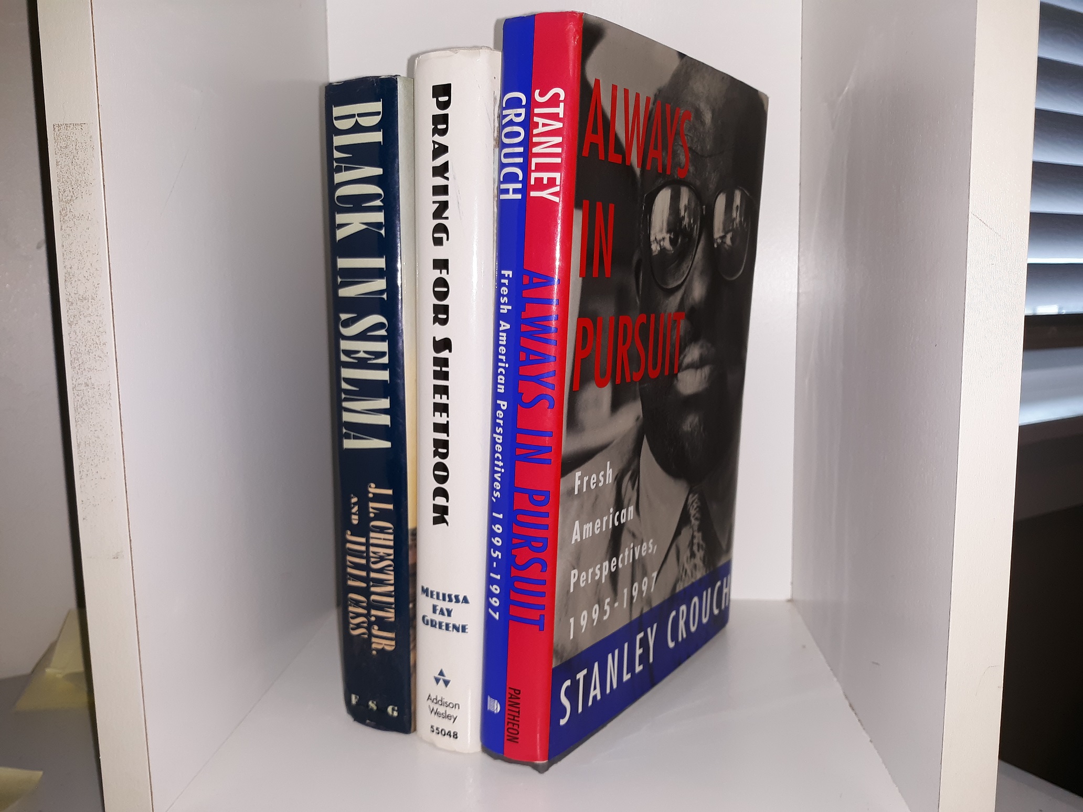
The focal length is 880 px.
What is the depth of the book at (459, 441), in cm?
36.0
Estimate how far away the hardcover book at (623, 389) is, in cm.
34.2
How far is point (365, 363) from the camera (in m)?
0.363
